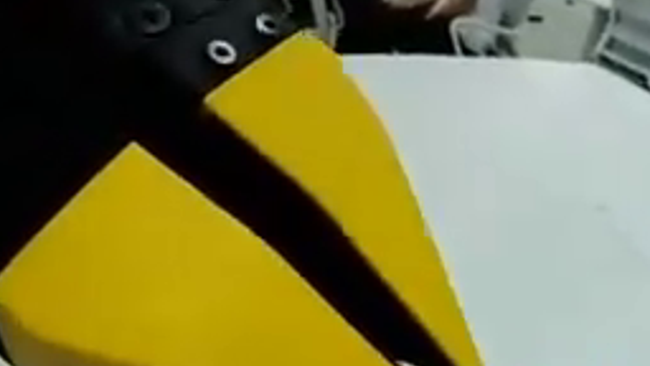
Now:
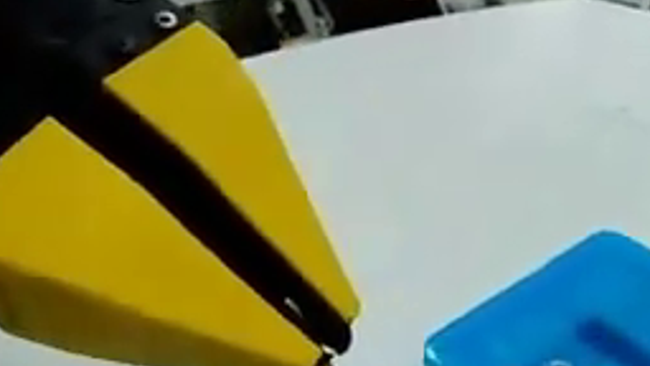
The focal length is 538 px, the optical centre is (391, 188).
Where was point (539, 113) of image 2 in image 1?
[511, 197]
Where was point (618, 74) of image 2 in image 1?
[603, 168]
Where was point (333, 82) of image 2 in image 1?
hidden
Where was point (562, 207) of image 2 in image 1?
[502, 317]
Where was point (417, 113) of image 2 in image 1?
hidden
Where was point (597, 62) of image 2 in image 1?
[587, 148]
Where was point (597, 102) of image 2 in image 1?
[573, 198]
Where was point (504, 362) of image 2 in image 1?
out of view
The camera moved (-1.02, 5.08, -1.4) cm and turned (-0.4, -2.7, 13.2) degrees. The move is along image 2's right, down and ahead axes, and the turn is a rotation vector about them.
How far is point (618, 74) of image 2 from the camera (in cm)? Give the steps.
In image 1: (603, 168)
Lens distortion: too large to triangulate
Depth ≈ 61.1 cm
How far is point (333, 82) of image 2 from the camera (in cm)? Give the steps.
In image 1: hidden, so can't triangulate
Depth ≈ 62.7 cm
